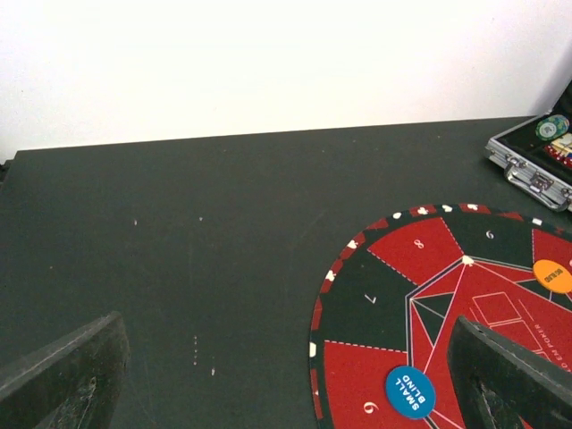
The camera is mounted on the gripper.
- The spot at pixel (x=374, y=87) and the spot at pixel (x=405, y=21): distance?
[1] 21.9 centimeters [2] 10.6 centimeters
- [2] 10.6 centimeters
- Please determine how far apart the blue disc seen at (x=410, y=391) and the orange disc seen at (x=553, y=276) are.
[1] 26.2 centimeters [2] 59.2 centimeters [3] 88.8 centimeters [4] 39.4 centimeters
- [1] 26.2 centimeters
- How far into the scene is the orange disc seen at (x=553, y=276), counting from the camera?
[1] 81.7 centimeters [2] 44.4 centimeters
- [2] 44.4 centimeters
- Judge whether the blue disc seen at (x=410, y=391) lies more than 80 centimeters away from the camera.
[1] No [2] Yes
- [1] No
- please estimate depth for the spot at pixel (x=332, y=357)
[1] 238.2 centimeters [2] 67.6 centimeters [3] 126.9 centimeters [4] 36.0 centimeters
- [4] 36.0 centimeters
